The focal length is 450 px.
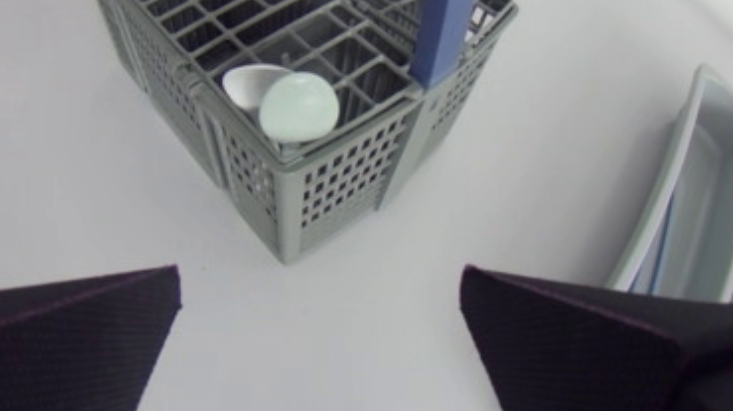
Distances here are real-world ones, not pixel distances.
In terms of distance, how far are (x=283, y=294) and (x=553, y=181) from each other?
0.200 metres

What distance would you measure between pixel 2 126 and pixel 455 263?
1.116ft

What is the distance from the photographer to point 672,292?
27.6 centimetres

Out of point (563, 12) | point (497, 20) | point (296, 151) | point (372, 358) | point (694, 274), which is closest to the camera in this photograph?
point (296, 151)

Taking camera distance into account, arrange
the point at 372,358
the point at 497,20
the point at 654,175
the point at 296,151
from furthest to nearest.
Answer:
the point at 654,175, the point at 372,358, the point at 497,20, the point at 296,151

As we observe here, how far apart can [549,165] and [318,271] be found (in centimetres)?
18.1

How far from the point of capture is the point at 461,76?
0.206 meters

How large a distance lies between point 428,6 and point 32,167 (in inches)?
10.84

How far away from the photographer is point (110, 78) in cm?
28.8

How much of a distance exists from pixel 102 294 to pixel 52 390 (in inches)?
0.85

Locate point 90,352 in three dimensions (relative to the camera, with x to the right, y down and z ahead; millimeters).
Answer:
(-47, 27, 66)

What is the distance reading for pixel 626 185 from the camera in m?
0.314

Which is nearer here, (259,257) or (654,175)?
(259,257)

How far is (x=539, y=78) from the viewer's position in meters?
0.347

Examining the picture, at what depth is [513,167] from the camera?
304 millimetres

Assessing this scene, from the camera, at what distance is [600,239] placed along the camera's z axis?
0.953ft

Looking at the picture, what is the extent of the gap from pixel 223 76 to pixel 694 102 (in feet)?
1.151

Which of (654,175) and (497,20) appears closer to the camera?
(497,20)

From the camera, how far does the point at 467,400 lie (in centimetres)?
23.5

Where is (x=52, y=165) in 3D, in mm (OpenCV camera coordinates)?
(-212, -23, 252)

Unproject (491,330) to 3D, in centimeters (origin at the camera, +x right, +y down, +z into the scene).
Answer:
(2.9, 2.9, 10.0)

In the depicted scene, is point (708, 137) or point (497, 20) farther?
point (708, 137)

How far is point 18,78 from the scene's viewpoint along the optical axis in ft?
0.906
